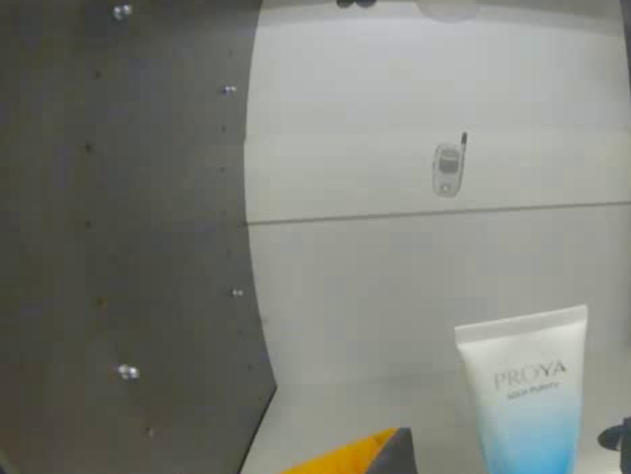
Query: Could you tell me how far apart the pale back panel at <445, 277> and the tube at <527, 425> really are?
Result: Straight-line distance, the pale back panel at <445, 277> to the tube at <527, 425>: 0.240 metres.
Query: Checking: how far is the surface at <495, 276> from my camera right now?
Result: The z-distance from the camera to the surface at <495, 276> is 0.352 metres.
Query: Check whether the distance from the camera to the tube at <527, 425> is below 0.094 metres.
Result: no
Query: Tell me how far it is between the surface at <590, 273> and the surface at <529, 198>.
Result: From the surface at <590, 273> to the surface at <529, 198> it is 0.103 metres.
